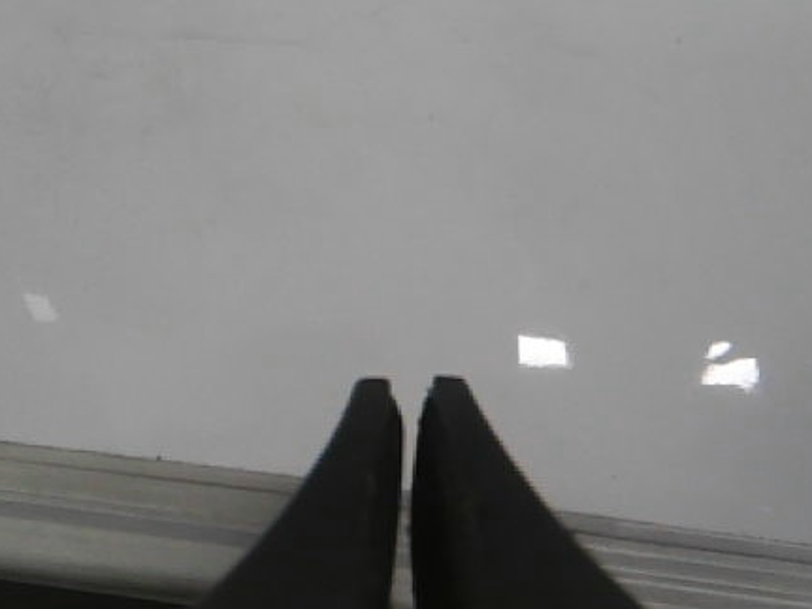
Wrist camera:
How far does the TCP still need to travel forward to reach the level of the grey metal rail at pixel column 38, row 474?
I'd say 3.6 centimeters.
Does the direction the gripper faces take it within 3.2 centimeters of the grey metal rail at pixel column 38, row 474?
No
